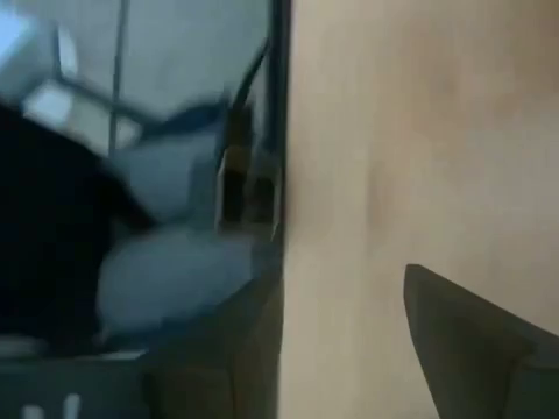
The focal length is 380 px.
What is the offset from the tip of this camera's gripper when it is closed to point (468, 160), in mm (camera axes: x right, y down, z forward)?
(70, -43, 64)

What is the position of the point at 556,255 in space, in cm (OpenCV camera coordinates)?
(11.5, 1.9, 14.5)

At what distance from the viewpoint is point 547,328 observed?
144mm

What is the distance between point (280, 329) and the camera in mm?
95

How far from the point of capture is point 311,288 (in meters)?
0.223

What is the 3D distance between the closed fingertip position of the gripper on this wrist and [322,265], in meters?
0.113

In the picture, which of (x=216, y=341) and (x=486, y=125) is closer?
(x=216, y=341)

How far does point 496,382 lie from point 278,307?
4.8 centimetres

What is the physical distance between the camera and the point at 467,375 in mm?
69

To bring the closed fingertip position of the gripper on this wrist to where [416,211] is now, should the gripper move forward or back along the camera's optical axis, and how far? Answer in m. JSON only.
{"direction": "forward", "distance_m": 0.078}

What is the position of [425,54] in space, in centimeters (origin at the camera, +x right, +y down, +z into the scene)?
(7.7, -8.1, 19.0)

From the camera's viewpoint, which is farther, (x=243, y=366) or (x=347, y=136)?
(x=347, y=136)

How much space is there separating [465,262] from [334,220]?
7.5 centimetres

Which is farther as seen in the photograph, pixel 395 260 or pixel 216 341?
pixel 395 260

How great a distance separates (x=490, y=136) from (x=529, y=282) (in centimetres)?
6.7

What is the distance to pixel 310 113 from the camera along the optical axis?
236mm

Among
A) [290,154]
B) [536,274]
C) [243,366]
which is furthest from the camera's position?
[290,154]

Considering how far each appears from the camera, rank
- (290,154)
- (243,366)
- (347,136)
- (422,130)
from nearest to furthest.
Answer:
(243,366) → (422,130) → (347,136) → (290,154)

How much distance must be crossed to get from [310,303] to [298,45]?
0.542ft

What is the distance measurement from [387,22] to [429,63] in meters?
0.038

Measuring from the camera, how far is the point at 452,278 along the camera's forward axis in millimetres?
171

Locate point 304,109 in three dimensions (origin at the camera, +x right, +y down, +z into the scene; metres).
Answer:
(0.017, -0.063, 0.239)

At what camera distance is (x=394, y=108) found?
198 mm

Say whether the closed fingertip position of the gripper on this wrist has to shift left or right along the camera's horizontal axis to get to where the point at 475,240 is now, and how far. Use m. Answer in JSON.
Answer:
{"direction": "right", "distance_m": 0.070}

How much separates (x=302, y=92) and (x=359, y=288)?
128 millimetres

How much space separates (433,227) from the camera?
0.588 ft

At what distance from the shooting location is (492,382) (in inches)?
2.41
